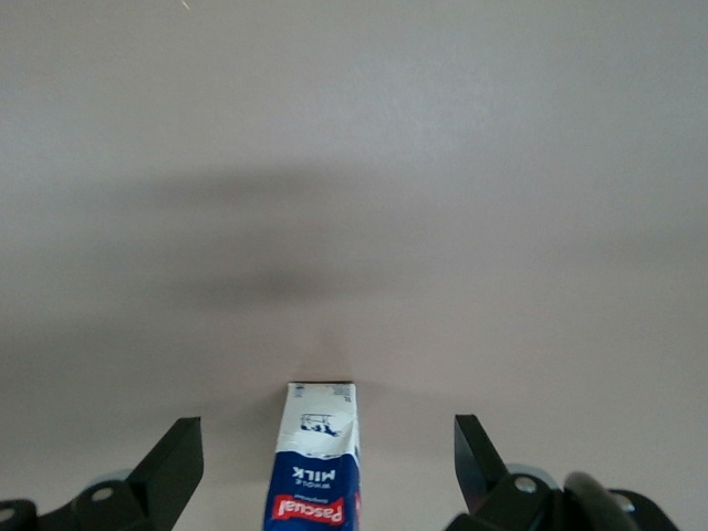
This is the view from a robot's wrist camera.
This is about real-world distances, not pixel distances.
Input: What distance is there between the spot at <75, 344> and the spot at <393, 309>?
Output: That's roughly 34.9 centimetres.
Input: Give me the depth of the spot at <212, 315>.
Output: Roughly 46.1 centimetres.
Input: Compute the depth of the spot at <437, 490> in camera coordinates.
Output: Around 53.8 centimetres.
Input: what is distance of the spot at <438, 396> to the camera
Output: 50.1 centimetres, roughly.
Input: Need depth of the spot at <176, 397> from the camera.
Output: Its depth is about 48.6 centimetres.
Input: Guess how far the spot at <393, 309> is from the lens.
Output: It's 46.9 centimetres away.
